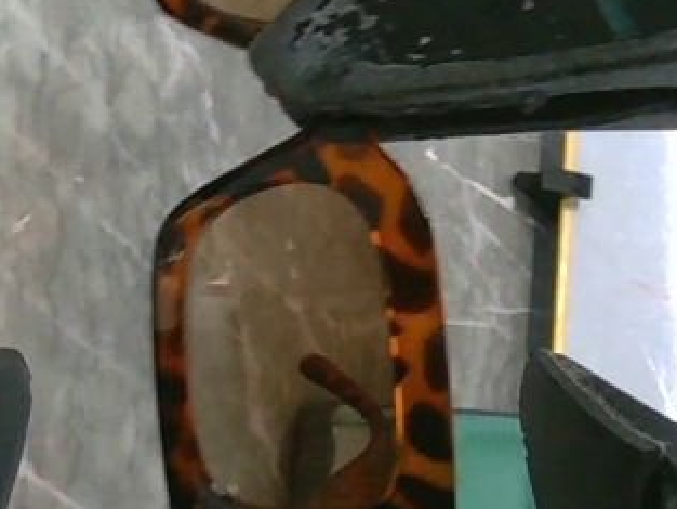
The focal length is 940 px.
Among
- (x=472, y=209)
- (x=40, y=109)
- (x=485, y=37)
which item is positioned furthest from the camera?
(x=472, y=209)

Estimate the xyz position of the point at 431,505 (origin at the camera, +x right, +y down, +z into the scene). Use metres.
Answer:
(0.014, 0.037, 0.140)

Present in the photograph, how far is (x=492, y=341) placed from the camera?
493mm

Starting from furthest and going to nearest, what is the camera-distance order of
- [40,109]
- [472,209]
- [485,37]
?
[472,209] → [40,109] → [485,37]

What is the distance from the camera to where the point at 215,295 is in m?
0.142

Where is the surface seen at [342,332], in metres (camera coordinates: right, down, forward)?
(0.000, 0.012, 0.140)

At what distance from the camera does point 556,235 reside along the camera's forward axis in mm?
520

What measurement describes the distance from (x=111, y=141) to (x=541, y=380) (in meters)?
0.191

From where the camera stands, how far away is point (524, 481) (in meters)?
0.373

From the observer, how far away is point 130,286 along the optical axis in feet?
0.963

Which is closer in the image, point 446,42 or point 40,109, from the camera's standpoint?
point 446,42

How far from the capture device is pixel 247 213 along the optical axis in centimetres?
14.2

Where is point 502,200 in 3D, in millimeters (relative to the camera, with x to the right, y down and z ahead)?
(88, -29, 509)

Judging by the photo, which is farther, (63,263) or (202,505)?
(63,263)

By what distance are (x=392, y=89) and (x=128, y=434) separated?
191mm

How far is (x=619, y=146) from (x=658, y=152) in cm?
2.2

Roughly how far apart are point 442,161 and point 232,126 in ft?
0.494

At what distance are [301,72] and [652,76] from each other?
4.8 centimetres

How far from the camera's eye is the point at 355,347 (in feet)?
0.459

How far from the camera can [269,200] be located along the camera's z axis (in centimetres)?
14.1

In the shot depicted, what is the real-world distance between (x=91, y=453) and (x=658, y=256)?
34.6 centimetres

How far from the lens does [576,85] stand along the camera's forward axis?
125mm

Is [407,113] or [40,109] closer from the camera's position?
[407,113]
